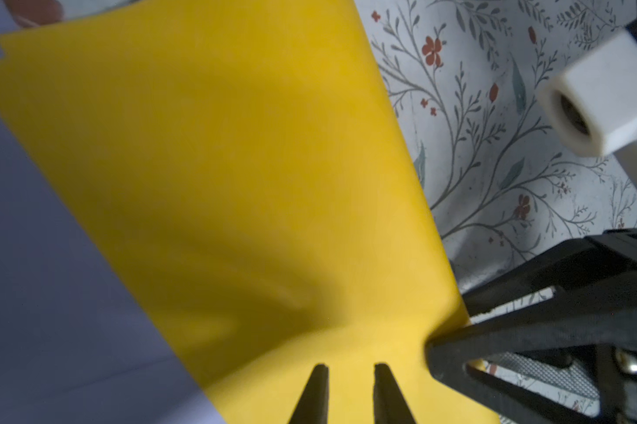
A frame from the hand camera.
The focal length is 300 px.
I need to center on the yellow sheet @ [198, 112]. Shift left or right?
Left.

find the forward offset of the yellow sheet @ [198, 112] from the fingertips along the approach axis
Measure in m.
~0.029 m.

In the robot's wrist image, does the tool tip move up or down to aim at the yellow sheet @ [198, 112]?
Up.

